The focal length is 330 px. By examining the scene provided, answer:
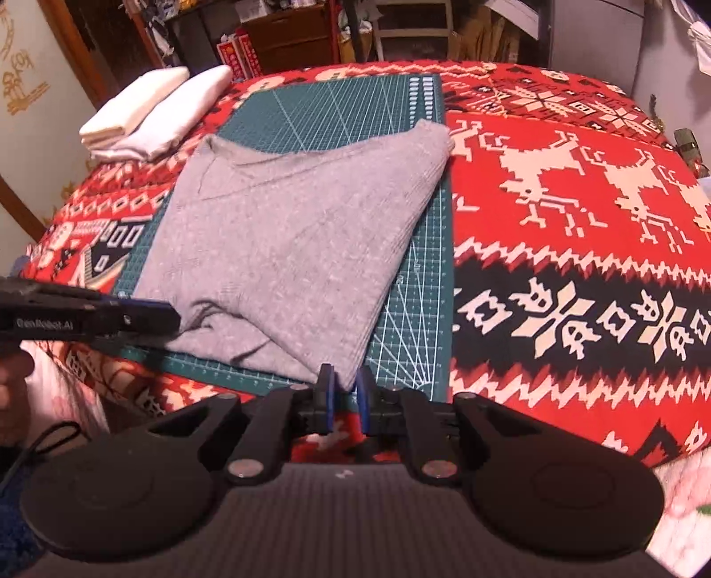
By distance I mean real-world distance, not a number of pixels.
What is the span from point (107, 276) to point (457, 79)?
0.500 metres

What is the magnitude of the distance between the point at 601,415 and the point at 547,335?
6.0 centimetres

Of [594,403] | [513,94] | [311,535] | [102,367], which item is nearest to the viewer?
[311,535]

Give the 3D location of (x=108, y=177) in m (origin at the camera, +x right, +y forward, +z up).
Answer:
(-0.390, 0.421, 0.191)

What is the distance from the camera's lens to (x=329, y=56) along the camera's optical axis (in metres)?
1.439

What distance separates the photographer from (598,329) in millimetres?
158

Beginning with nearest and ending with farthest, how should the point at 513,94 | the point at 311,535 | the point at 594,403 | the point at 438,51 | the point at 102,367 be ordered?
the point at 311,535 → the point at 594,403 → the point at 102,367 → the point at 513,94 → the point at 438,51

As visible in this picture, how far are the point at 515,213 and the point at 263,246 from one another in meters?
0.186

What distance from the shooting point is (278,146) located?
33.1cm

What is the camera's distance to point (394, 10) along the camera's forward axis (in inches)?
51.50

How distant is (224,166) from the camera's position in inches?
11.68

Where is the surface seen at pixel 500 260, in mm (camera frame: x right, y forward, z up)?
(105, 201, 21)

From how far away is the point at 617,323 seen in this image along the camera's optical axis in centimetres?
15.6

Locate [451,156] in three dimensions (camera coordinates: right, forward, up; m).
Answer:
(0.098, 0.269, 0.123)

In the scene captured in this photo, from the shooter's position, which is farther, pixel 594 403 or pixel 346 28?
pixel 346 28

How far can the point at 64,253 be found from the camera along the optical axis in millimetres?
332

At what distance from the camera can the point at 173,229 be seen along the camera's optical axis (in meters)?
0.256

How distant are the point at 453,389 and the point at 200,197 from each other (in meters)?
0.261

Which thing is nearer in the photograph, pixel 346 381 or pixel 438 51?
pixel 346 381

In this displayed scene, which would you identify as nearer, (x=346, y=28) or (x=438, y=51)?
(x=346, y=28)

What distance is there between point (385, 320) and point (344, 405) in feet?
0.183

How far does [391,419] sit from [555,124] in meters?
0.374

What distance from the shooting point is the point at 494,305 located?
0.605ft
